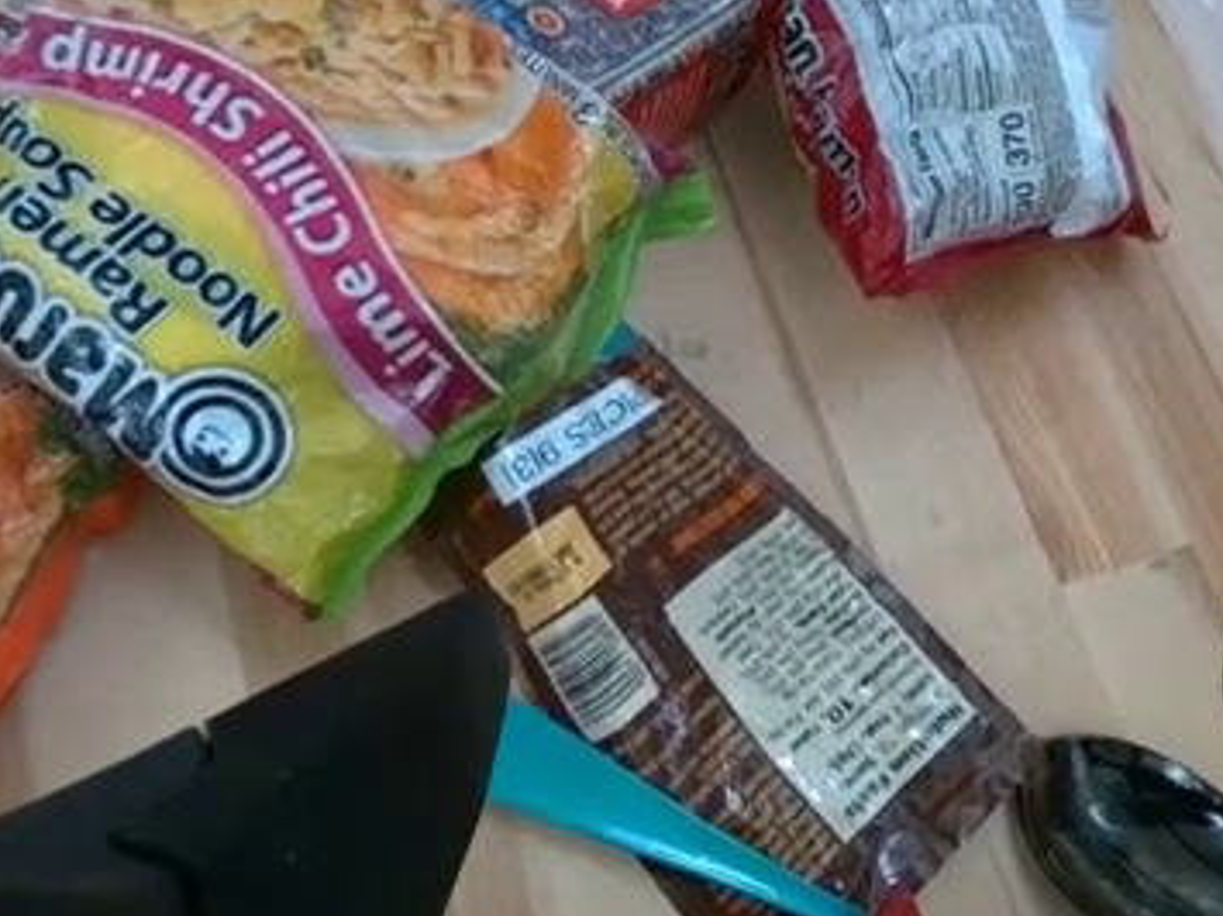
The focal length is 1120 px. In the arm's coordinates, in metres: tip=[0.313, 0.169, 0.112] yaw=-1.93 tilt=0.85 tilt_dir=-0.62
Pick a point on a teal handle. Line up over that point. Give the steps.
Teal handle: at (566, 786)
Going straight down, the gripper lands at: (645, 809)
Error right in the picture ≈ -0.015 m
Error up in the picture ≈ 0.003 m
Picture right, in the arm's axes = (cos(yaw), sin(yaw)) = (cos(-1.93), sin(-1.93)) = (-0.352, -0.936)
Picture up, in the arm's axes = (-sin(yaw), cos(yaw)) = (0.936, -0.352)
Move = error right · picture right + error up · picture up = -0.015 · (-0.352, -0.936) + 0.003 · (0.936, -0.352) = (0.008, 0.013) m
New position = tip + move = (0.313, 0.169) + (0.008, 0.013) = (0.321, 0.182) m
Distance to move = √(0.008² + 0.013²) = 0.015 m
Lined up before moving (within 0.02 m)? 0.015 < 0.02, so yes
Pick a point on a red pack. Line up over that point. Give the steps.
Red pack: at (949, 12)
Going straight down, the gripper lands at: (645, 809)
Error right in the picture ≈ 0.054 m
Error up in the picture ≈ 0.176 m
Picture right, in the arm's axes = (cos(yaw), sin(yaw)) = (cos(-1.93), sin(-1.93)) = (-0.352, -0.936)
Picture up, in the arm's axes = (-sin(yaw), cos(yaw)) = (0.936, -0.352)
Move = error right · picture right + error up · picture up = 0.054 · (-0.352, -0.936) + 0.176 · (0.936, -0.352) = (0.146, -0.112) m
New position = tip + move = (0.313, 0.169) + (0.146, -0.112) = (0.459, 0.057) m
Distance to move = √(0.146² + (-0.112)²) = 0.184 m
Lined up before moving (within 0.02 m)? 0.184 ≥ 0.02, so no
